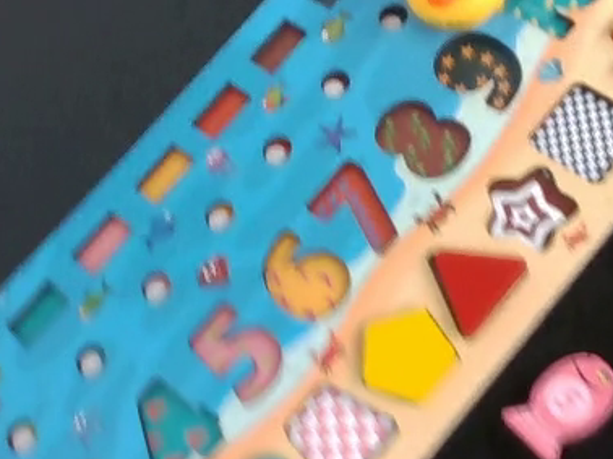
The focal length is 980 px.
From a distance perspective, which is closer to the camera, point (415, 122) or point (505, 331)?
point (505, 331)

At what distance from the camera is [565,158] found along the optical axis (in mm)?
384

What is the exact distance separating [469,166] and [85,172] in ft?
0.542

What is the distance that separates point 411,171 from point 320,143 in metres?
0.041

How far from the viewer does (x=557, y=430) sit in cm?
34.2

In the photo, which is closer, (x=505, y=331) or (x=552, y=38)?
(x=505, y=331)

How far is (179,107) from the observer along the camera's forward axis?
430 mm

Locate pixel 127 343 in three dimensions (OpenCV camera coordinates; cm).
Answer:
(-7.1, 4.5, 39.1)

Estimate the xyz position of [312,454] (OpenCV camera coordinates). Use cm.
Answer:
(0.2, 8.3, 36.1)

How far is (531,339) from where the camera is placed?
1.177 ft

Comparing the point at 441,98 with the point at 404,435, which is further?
the point at 441,98

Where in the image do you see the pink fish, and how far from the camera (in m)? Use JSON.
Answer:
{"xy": [563, 406], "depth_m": 0.345}

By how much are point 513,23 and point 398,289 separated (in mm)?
127

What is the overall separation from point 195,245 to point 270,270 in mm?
34

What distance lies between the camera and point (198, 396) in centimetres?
37.7

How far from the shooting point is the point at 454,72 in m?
0.411

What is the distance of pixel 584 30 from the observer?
40.6cm

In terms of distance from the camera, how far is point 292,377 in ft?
1.223
